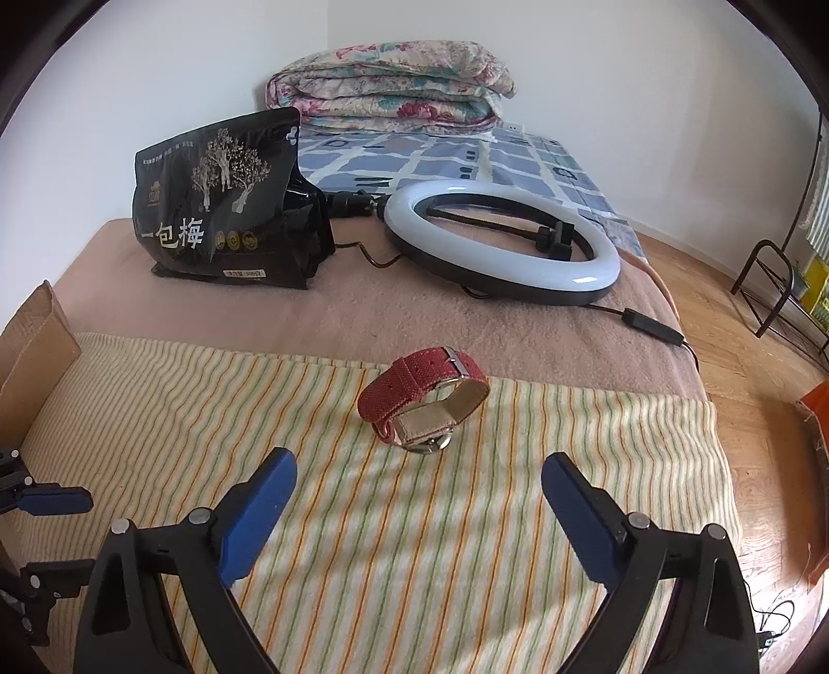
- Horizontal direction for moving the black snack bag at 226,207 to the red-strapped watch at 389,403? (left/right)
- right
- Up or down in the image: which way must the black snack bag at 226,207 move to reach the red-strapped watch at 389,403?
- down
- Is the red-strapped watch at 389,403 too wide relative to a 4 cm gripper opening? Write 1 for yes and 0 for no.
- 1
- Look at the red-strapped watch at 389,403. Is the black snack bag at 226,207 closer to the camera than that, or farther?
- farther
